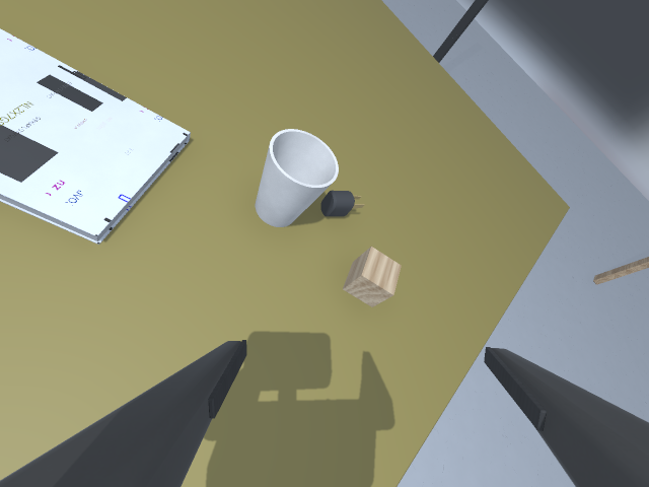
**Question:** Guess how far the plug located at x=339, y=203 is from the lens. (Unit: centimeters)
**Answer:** 36.9 centimetres

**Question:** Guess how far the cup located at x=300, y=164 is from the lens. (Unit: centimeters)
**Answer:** 34.2 centimetres

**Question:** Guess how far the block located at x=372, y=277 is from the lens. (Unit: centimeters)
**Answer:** 32.8 centimetres

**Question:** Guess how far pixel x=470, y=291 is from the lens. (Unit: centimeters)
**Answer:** 44.6 centimetres

